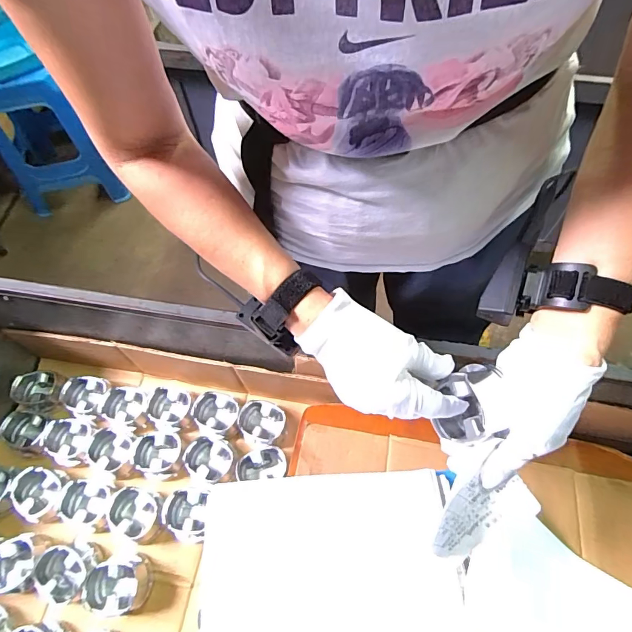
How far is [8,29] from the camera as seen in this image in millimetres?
1203

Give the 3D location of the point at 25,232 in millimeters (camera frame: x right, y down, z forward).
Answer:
(-1079, -309, 1521)

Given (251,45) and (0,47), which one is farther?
(0,47)

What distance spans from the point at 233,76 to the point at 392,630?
0.563 metres

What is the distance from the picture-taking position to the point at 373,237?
364mm

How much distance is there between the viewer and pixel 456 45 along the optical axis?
0.195m

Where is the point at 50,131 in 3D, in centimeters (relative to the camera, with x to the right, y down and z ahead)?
(-111.1, -76.9, 172.3)

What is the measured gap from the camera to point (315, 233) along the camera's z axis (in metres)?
0.387

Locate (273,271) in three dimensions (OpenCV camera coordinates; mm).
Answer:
(-36, -37, 347)

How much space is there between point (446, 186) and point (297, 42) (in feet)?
0.545

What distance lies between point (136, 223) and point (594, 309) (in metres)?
1.535

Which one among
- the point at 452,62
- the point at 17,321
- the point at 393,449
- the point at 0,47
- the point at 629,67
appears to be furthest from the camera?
the point at 0,47

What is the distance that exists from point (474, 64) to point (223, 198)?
0.213m

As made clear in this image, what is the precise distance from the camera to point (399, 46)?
19.8cm

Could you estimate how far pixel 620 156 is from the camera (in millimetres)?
295

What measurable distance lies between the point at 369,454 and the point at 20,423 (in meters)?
0.573

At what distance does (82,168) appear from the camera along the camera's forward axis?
59.32 inches

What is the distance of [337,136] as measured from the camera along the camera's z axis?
0.269m

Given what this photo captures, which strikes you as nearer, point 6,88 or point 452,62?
point 452,62

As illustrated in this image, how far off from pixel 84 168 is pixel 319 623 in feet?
5.296

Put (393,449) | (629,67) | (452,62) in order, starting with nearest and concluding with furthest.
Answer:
(452,62) < (629,67) < (393,449)

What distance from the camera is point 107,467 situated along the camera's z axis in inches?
24.63

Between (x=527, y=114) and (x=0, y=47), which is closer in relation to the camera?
(x=527, y=114)
